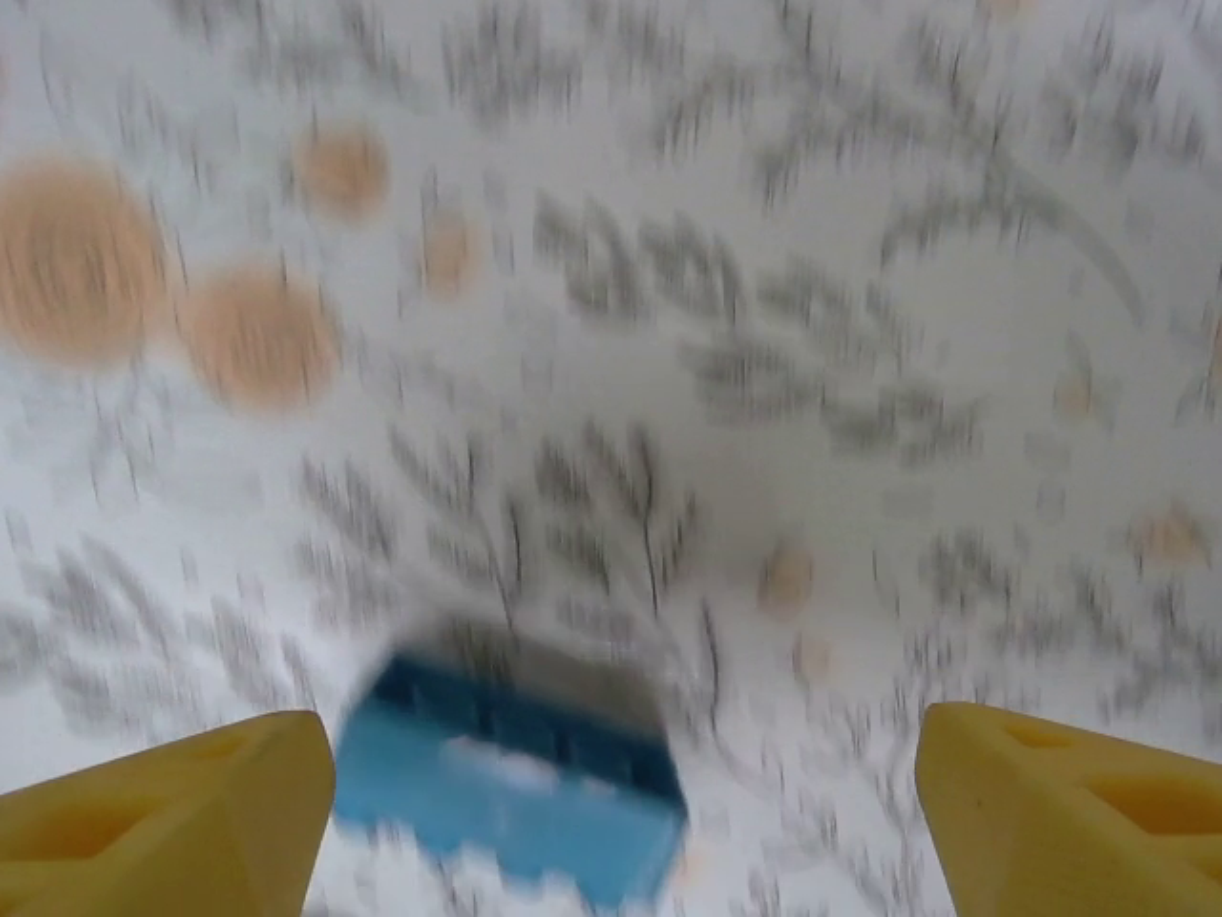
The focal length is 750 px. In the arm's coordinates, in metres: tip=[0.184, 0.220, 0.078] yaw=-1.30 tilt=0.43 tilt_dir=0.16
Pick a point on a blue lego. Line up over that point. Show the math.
Blue lego: at (505, 774)
Spot straight below the gripper: (607, 621)
Offset right in the image ≈ -0.020 m
Offset up in the image ≈ -0.024 m
Image right, in the arm's axes = (cos(yaw), sin(yaw)) = (cos(-1.30), sin(-1.30)) = (0.267, -0.964)
Image up, in the arm's axes = (-sin(yaw), cos(yaw)) = (0.964, 0.267)
Move = offset right × image right + offset up × image up = -0.020 × (0.267, -0.964) + (-0.024) × (0.964, 0.267) = (-0.028, 0.013) m
Goal = tip + move = (0.184, 0.220) + (-0.028, 0.013) = (0.156, 0.233) m
Length of the move = √((-0.028)² + 0.013²) = 0.031 m
Lined up before the move (within 0.02 m)? 0.031 ≥ 0.02, so no
